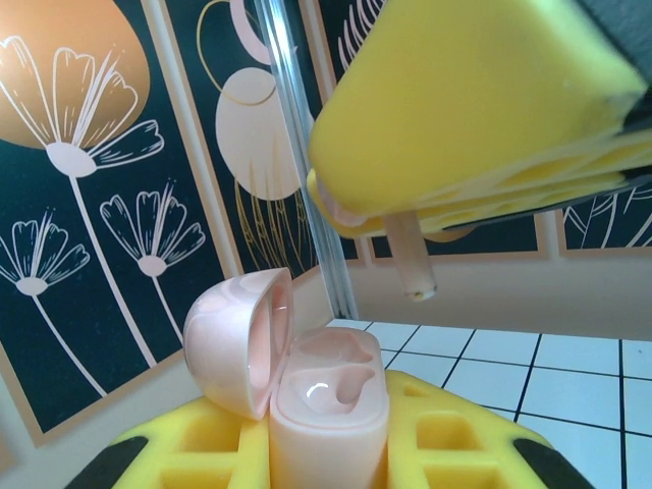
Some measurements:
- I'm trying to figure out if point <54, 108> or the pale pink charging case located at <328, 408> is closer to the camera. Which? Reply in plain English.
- That's the pale pink charging case located at <328, 408>.
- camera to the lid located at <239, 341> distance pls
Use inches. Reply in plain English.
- Estimated at 2.4 in.
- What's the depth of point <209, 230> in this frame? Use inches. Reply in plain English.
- It's 26.0 in away.
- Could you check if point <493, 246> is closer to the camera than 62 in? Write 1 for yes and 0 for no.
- 1
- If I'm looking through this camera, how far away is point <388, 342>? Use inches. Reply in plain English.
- Somewhere near 27.8 in.
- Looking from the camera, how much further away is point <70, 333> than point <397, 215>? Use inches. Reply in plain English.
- Just about 16.6 in.
